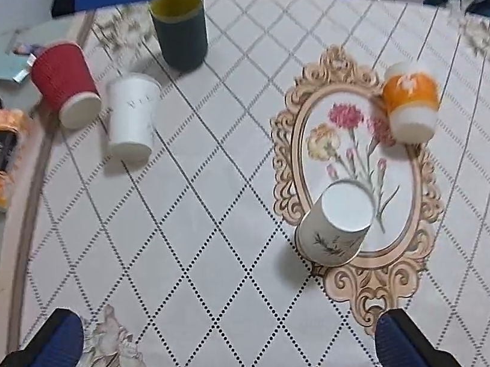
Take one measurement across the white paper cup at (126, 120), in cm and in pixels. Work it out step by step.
Physical size ≈ 5.9 cm
Edge pixels: (107, 120), (155, 120)
Size in the image = 155 - 107 = 48 px
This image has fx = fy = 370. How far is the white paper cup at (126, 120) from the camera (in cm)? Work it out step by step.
Depth = focal length × physical size / size in the image = 370 × 5.9 / 48 = 45.5 cm
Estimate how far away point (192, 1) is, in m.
0.446
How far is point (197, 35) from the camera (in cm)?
46.5
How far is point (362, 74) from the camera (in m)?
0.503
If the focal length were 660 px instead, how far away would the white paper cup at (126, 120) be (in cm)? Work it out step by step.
Depth = focal length × physical size / size in the image = 660 × 5.9 / 48 = 81.1 cm
